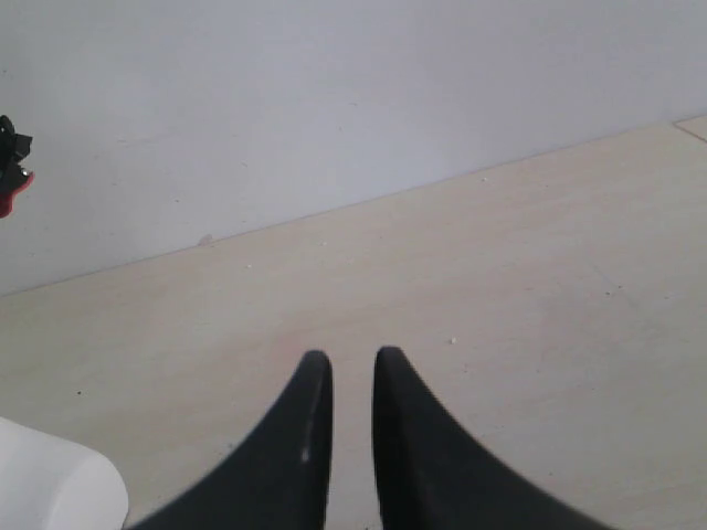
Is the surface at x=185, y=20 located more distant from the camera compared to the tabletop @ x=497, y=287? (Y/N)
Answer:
Y
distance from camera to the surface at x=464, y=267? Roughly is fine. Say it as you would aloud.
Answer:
Five hundred twenty-one millimetres
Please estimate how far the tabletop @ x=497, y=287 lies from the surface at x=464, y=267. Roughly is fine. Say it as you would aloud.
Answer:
Forty-seven millimetres
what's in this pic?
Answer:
A mostly bare, pale wood-look surface against a light wall, with two dark gripper fingers at the bottom, a rounded white object at lower left and a black and red item at the left edge.
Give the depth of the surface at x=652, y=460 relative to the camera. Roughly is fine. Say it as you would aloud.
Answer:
Three hundred eight millimetres
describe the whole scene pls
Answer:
The view looks across a light wood-toned surface with a few small specks and marks, running up to a plain pale grey-white wall. Two dark, blurry gripper fingers come in from the bottom. A smooth white rounded object is cut off at the lower left, and part of a black and red item shows at the left edge higher up.
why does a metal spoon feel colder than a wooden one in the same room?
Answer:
Metal conducts heat away from your hand faster than wood does, even though both are at the same temperature.
